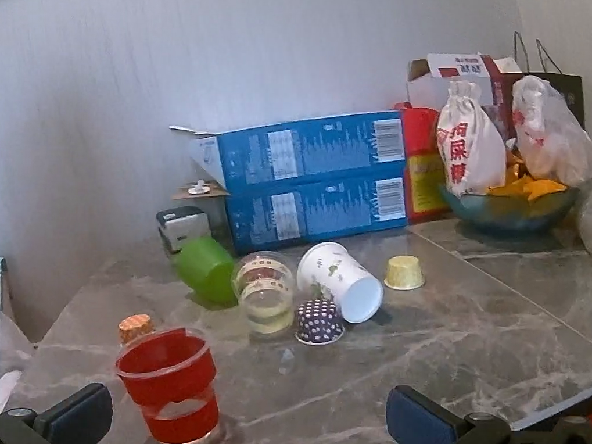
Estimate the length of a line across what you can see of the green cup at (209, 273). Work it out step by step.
True size: about 6.4 cm
Endpoints: (194, 292), (228, 253)
Apparent size = sqrt((228 - 194)^2 + (292 - 253)^2) = 52 px
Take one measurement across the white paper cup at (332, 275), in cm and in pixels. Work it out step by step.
True size: about 9.6 cm
Endpoints: (304, 256), (379, 307)
Apparent size = sqrt((379 - 304)^2 + (307 - 256)^2) = 91 px
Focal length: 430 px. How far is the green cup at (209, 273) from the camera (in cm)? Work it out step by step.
Depth = focal length * true size / apparent size = 430 * 6.4 / 52 = 52.9 cm
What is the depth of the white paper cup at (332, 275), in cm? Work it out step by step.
Depth = focal length * true size / apparent size = 430 * 9.6 / 91 = 45.4 cm
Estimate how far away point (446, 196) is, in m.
0.613
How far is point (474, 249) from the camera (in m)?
0.549
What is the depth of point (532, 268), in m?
0.454
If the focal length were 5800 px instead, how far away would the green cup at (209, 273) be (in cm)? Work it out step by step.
Depth = focal length * true size / apparent size = 5800 * 6.4 / 52 = 713.8 cm
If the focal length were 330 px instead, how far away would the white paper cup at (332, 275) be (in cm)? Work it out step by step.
Depth = focal length * true size / apparent size = 330 * 9.6 / 91 = 34.8 cm
